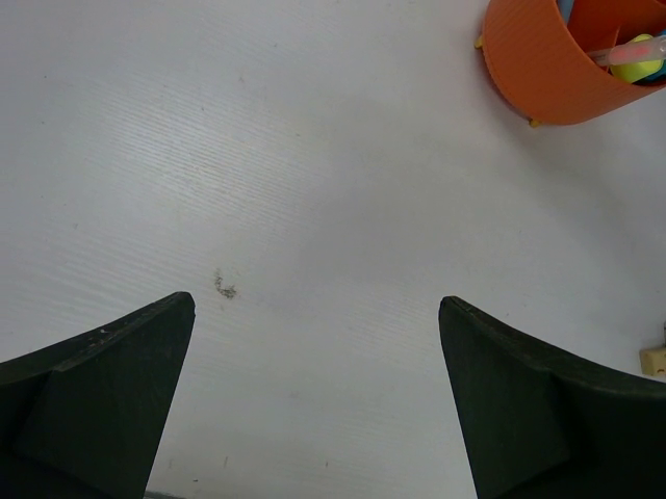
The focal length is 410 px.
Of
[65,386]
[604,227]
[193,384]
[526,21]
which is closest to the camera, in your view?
[65,386]

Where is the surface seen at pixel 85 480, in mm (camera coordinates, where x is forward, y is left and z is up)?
(86, 52, -48)

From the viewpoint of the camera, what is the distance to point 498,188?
358 millimetres

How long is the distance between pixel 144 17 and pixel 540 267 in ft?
1.241

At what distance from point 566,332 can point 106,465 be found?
377 millimetres

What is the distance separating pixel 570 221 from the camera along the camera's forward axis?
37.6 cm

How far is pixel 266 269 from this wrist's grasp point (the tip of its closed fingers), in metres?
0.151

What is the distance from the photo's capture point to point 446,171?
0.345 metres

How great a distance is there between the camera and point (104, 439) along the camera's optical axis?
0.303ft

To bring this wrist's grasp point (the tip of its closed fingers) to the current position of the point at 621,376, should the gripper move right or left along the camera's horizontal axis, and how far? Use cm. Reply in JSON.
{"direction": "right", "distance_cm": 6.2}

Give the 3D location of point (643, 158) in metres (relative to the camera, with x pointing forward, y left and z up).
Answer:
(0.410, -0.322, 0.100)

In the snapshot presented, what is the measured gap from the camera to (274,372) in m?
0.289

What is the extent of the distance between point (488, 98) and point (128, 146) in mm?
303

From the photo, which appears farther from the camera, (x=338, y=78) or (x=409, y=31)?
(x=409, y=31)

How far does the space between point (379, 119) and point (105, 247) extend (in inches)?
8.95

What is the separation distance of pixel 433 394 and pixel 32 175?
0.325 metres

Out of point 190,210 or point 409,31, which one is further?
point 409,31

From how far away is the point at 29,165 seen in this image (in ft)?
0.857

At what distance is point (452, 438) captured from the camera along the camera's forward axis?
1.053ft

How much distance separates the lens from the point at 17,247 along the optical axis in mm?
255

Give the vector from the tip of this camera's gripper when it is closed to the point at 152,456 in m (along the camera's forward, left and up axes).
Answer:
(-0.032, 0.046, -0.042)

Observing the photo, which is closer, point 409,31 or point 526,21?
point 526,21

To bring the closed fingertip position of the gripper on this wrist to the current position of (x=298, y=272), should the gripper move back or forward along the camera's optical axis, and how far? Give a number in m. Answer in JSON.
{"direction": "forward", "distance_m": 0.152}

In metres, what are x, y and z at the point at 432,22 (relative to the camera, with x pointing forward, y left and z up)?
(0.358, -0.092, 0.208)

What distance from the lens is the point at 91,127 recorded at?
0.274 metres

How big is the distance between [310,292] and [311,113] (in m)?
0.139

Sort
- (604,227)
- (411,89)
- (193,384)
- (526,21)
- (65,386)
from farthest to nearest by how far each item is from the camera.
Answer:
(604,227) > (411,89) > (526,21) > (193,384) > (65,386)
